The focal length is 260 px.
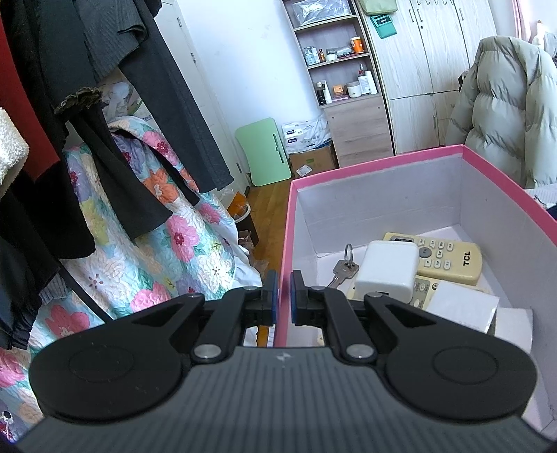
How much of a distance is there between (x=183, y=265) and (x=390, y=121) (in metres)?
1.666

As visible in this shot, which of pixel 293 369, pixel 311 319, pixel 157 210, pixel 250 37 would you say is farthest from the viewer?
pixel 250 37

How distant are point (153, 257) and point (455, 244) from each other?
794 millimetres

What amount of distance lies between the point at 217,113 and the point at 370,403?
7.642 ft

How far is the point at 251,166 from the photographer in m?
2.427

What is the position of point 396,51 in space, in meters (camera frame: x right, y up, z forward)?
(0.799, 1.122, 1.411)

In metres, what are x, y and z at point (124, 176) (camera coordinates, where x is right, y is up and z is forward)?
(-0.471, 0.113, 0.671)

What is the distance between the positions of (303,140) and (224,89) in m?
0.847

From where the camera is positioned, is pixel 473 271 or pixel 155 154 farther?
pixel 155 154

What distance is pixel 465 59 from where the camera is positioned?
4.263 feet

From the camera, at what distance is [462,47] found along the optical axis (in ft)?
4.133

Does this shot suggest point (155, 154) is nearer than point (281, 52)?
Yes

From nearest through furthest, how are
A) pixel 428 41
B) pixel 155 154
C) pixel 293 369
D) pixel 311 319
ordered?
pixel 293 369 < pixel 311 319 < pixel 155 154 < pixel 428 41

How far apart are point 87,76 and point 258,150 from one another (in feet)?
6.200

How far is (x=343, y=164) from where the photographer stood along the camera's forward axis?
1.982 m

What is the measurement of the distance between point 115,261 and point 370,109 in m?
1.798

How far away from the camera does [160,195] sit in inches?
34.16

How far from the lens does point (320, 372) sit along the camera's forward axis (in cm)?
5.1

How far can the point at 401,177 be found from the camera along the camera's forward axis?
25.9 cm

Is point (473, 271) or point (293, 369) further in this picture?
point (473, 271)

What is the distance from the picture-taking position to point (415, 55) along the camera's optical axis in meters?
1.393

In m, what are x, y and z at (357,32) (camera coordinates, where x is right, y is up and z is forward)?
(0.571, 1.353, 1.536)

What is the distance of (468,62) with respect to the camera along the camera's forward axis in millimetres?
1310
